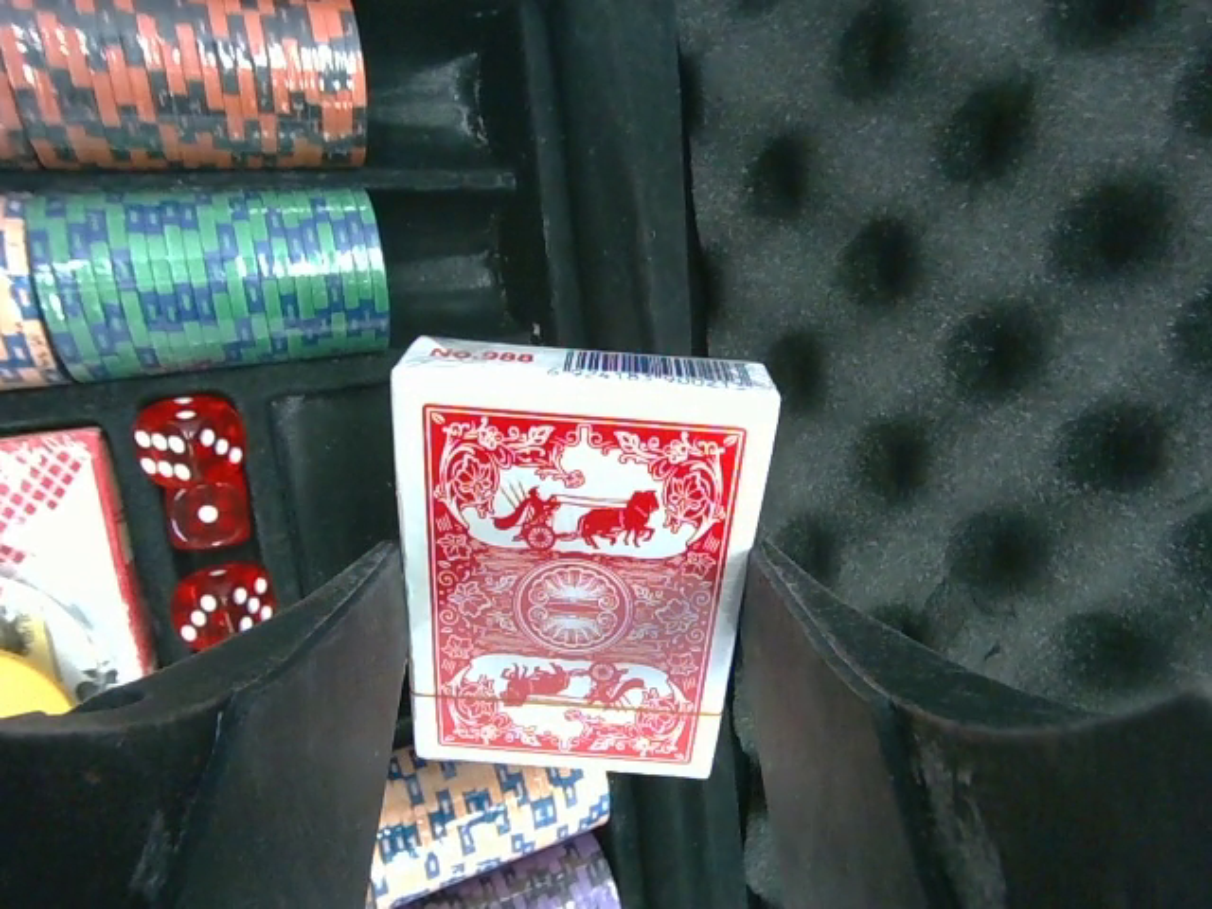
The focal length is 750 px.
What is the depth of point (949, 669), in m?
0.082
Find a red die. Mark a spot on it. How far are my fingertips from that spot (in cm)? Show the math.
Where the fingertips would meet: at (582, 557), depth ~ 14.9 cm
Red die: at (186, 436), depth ~ 17.2 cm
Ahead = object depth - fingertip depth = 17.2 - 14.9 = 2.3 cm
Right of the fingertips ~ -9.4 cm
Down from the fingertips ~ -2.5 cm
Straight-line distance = sqrt(ahead**2 + right**2 + down**2) = sqrt(2.3**2 + (-9.4)**2 + (-2.5)**2) = 10.0 cm
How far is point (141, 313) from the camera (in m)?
0.153
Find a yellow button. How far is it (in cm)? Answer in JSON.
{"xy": [27, 692], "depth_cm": 15.4}
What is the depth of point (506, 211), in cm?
20.8
